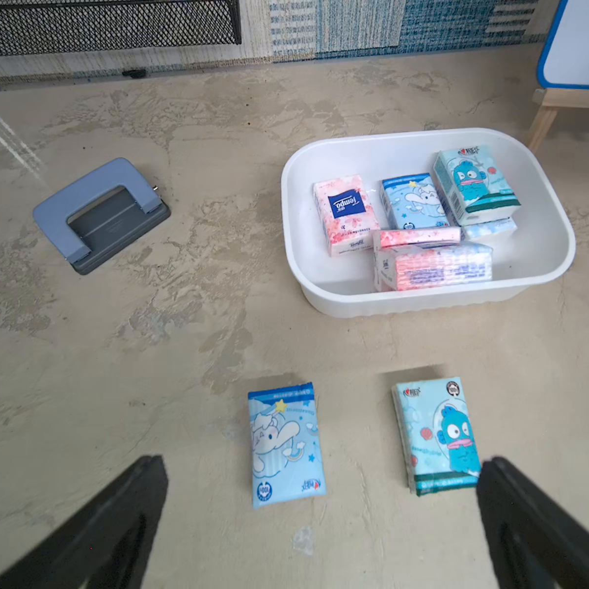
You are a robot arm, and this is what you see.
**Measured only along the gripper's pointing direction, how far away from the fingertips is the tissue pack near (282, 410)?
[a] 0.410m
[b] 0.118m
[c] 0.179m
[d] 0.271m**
b

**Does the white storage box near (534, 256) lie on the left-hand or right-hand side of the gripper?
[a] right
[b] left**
a

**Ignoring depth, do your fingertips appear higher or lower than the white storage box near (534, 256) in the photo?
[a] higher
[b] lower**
b

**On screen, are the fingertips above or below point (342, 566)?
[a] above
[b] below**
a

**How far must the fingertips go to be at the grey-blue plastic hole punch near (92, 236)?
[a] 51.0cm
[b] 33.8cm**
b

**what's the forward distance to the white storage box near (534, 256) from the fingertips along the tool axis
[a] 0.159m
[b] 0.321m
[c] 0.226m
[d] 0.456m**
c

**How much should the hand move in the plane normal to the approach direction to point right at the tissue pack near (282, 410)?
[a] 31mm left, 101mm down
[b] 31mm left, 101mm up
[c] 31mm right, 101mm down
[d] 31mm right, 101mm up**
a

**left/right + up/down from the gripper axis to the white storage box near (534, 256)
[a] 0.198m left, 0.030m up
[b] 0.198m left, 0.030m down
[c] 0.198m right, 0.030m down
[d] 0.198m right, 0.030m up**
c

